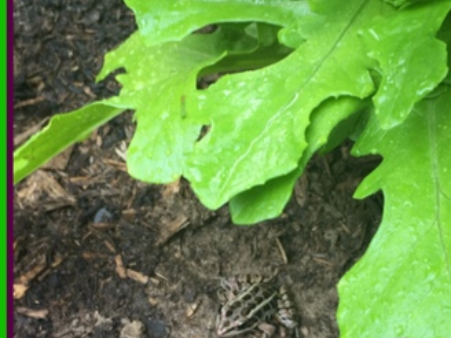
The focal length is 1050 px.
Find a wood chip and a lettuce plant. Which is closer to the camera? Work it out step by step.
Wood chip: at (44, 191), depth ≈ 52.4 cm
Lettuce plant: at (319, 99), depth ≈ 42.2 cm
Depths: 42.2 < 52.4
Answer: lettuce plant
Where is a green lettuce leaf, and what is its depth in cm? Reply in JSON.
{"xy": [426, 238], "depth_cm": 41.7}
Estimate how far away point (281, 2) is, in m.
0.464
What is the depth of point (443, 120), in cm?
44.0
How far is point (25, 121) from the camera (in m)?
0.545
